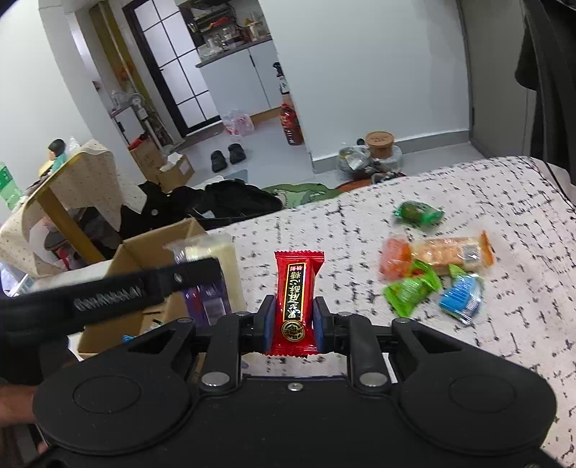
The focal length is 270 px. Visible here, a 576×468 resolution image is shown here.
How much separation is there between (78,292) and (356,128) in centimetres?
138.3

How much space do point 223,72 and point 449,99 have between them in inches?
74.12

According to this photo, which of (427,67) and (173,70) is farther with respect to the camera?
(173,70)

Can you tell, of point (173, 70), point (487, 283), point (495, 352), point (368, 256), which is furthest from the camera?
point (173, 70)

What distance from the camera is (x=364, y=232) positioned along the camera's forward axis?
0.361 meters

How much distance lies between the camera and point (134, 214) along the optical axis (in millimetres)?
1210

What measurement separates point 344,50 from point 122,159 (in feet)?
4.798

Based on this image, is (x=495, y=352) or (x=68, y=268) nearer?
(x=495, y=352)

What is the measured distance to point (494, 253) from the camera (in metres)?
0.253

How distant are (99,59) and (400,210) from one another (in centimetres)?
341.5

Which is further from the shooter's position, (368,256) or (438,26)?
(438,26)

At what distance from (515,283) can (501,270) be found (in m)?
0.024

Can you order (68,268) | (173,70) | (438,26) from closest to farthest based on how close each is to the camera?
(438,26)
(68,268)
(173,70)

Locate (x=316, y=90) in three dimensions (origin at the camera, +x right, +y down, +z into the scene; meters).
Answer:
(0.102, -0.704, 1.159)

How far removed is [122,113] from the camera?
209.5cm

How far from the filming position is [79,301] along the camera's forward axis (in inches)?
3.24

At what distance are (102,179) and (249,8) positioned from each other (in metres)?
2.328

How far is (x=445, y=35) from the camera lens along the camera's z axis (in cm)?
85.9

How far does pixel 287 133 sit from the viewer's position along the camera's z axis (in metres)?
1.676

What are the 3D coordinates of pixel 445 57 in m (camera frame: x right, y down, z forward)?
(0.730, -0.875, 0.943)

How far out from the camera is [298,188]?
4.462 feet

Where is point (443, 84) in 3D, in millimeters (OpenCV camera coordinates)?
(747, -772, 1044)

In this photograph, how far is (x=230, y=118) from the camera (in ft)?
7.164
